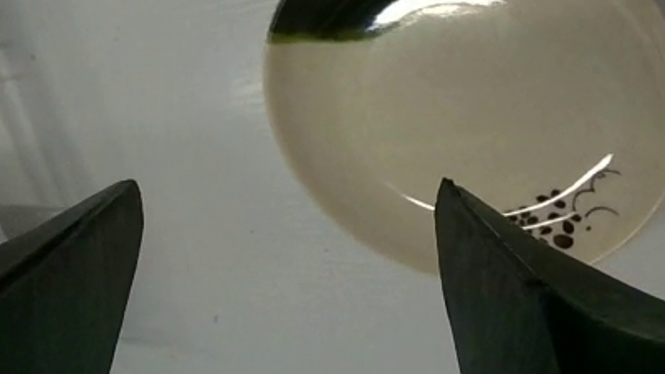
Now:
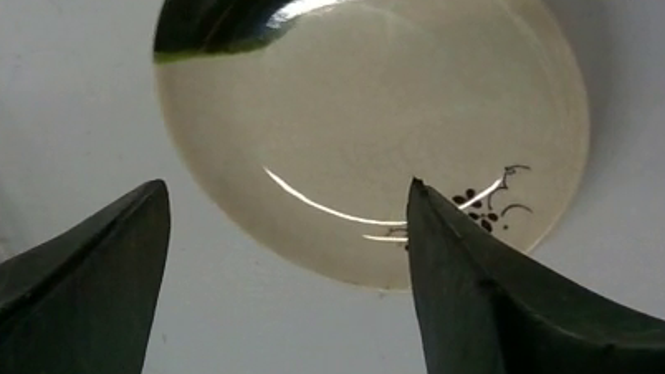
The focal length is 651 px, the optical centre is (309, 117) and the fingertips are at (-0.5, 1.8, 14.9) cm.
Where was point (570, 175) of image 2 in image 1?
[661, 181]
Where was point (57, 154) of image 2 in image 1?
[141, 128]
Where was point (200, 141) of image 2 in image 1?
[298, 124]
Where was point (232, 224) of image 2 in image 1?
[312, 208]
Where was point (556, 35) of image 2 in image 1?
out of view
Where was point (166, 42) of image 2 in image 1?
[283, 24]
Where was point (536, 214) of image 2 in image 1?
[622, 217]
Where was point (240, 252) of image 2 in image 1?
[315, 237]
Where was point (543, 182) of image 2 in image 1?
[632, 187]
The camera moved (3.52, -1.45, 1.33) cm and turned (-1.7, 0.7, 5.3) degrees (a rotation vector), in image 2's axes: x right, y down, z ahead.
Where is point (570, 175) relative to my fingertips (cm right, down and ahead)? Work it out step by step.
Same point in image 1: (661, 181)
Lens distortion: small
With the camera's turn undone = (661, 181) rotated by (1.7, -0.7, -5.3) degrees = (654, 129)
Disparity in x = 654 - 570 = 84 px
Pixels from centre = 654 - 309 = 345 px
Depth = (focal length * move right - pixels from centre * move ahead) / disparity = (651 * 3.52 - 345 * 1.33) / 84 = (2291.52 - 458.85) / 84 = 1832.67 / 84 = 21.8 cm
Right of the camera = (x - centre x) * depth / focal length = (570 - 309) * 21.8 / 651 = 8.7 cm
Down from the camera = (y - centre y) * depth / focal length = (175 - 117) * 21.8 / 651 = 1.9 cm
From the fingertips = (right, down, depth) - fingertips = (8.7, 1.9, 21.8) - (-0.5, 1.8, 14.9) = (9.2, 0.1, 6.9) cm
Would the fingertips close on that exact spot? no
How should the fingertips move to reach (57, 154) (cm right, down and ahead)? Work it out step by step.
Same point in image 1: (141, 128)
Lens distortion: small
With the camera's turn undone = (141, 128) rotated by (1.7, -0.7, -5.3) degrees = (133, 125)
Disparity in x = 133 - 57 = 76 px
Pixels from centre = 133 - 309 = -176 px
Depth = (focal length * move right - pixels from centre * move ahead) / disparity = (651 * 3.52 - (-176) * 1.33) / 76 = (2291.52 - (-234.08)) / 76 = 2525.6 / 76 = 33.2 cm
Right of the camera = (x - centre x) * depth / focal length = (57 - 309) * 33.2 / 651 = -12.9 cm
Down from the camera = (y - centre y) * depth / focal length = (154 - 117) * 33.2 / 651 = 1.9 cm
From the fingertips = (right, down, depth) - fingertips = (-12.9, 1.9, 33.2) - (-0.5, 1.8, 14.9) = (-12.4, 0.1, 18.3) cm
Would the fingertips close on that exact spot? no
